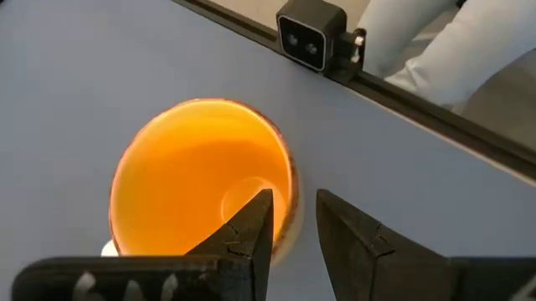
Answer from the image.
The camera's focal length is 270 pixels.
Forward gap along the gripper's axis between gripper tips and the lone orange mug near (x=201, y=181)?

The gripper's remaining advance to be level with the lone orange mug near (x=201, y=181) is 0.065 m.

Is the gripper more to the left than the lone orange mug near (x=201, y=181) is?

no

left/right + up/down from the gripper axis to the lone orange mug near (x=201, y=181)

In the end effector's frame, pointing the fingers straight at the lone orange mug near (x=201, y=181) calls for a shift of 0.056 m to the left and 0.023 m down.

